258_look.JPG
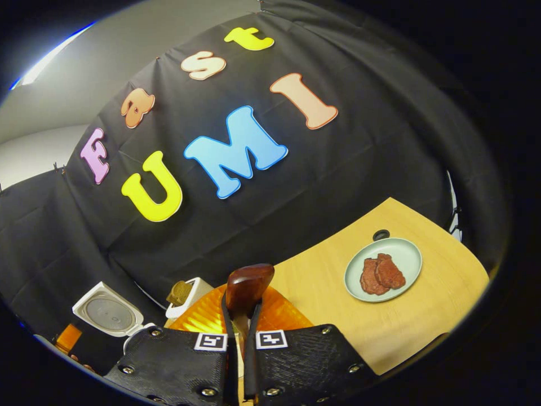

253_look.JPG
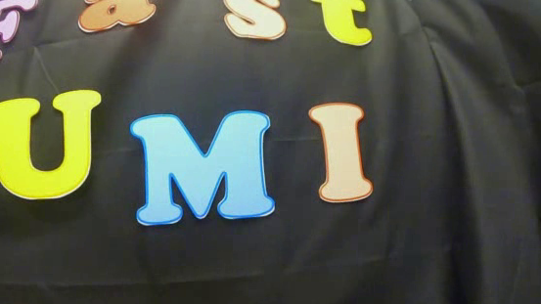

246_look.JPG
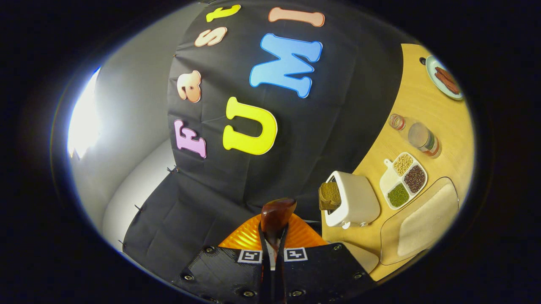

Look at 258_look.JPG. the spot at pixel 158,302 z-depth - 0.80 meters
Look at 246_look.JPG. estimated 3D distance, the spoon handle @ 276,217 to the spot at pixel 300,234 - 0.03 meters
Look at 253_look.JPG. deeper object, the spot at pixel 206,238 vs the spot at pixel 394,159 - the spot at pixel 394,159
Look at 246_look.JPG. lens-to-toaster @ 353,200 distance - 0.36 meters
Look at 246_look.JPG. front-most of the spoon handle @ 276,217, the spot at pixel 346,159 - the spoon handle @ 276,217
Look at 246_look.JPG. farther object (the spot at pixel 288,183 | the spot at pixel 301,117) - the spot at pixel 288,183
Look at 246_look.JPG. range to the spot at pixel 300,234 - 0.09 meters
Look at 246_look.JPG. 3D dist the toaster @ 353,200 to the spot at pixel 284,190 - 0.50 meters
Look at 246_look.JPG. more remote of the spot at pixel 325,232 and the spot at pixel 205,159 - the spot at pixel 205,159
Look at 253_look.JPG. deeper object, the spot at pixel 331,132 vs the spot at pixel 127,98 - the spot at pixel 331,132
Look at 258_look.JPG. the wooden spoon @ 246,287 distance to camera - 0.09 meters
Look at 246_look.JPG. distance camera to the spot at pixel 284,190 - 0.82 meters
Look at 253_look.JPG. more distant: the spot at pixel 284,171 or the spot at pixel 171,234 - the spot at pixel 284,171
